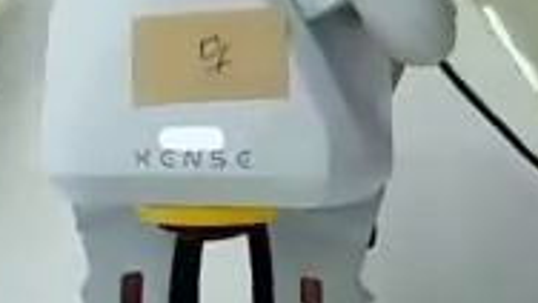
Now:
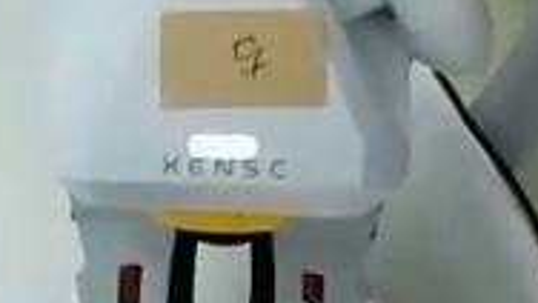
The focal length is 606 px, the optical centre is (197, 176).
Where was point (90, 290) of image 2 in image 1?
moved
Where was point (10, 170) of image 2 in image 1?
hidden
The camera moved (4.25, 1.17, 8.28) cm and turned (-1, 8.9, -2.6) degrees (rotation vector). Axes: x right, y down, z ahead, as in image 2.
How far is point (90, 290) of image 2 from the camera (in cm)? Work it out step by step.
Same point in image 1: it moved, so can't triangulate
Depth ≈ 16.5 cm
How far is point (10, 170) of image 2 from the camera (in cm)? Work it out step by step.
Same point in image 1: hidden, so can't triangulate
Depth ≈ 32.3 cm
